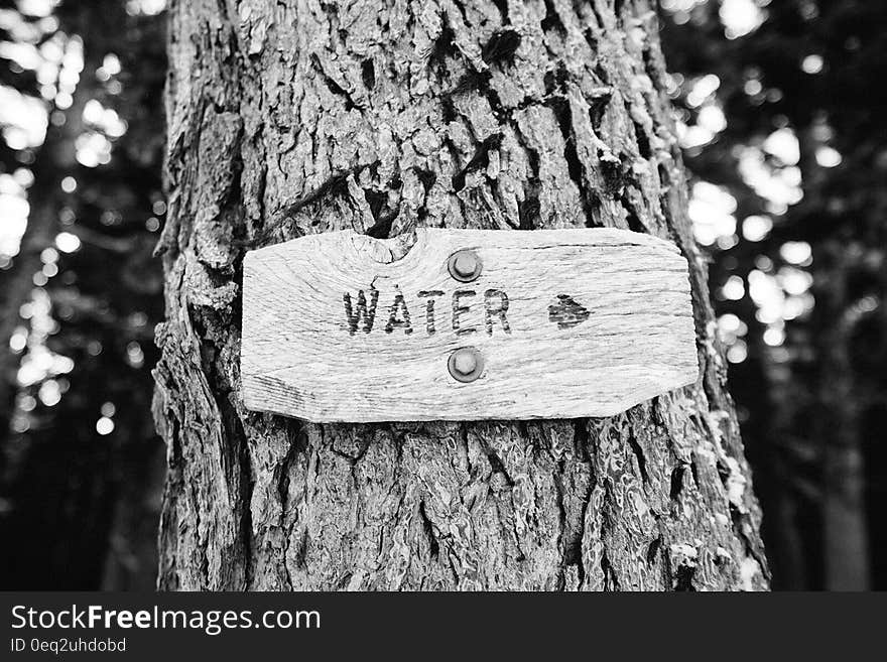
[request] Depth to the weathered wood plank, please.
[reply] 989 mm.
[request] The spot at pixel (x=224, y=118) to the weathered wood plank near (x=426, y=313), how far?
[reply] 322 mm.
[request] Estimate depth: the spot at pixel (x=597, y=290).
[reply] 1002 mm.
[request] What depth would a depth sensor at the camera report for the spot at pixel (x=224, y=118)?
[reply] 1130 mm.
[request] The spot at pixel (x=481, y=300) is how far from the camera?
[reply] 993 mm.
